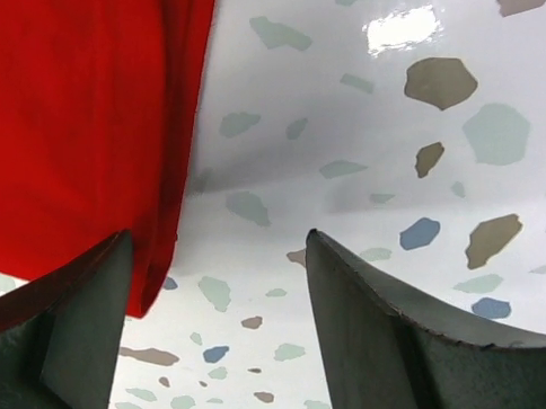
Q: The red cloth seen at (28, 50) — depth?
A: I'd say 13.8cm.
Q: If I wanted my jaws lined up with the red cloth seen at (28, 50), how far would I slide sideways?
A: About 5.9cm to the left, I think.
